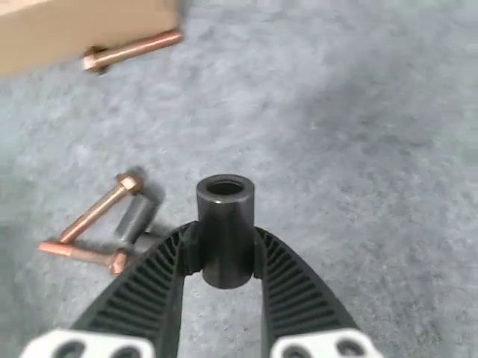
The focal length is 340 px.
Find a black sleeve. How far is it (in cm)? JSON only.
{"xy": [225, 206], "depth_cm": 10.7}
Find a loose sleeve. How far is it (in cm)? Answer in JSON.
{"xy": [134, 216], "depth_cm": 23.7}
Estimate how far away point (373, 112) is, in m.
0.23
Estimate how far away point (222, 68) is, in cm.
25.1
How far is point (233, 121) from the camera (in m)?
0.25
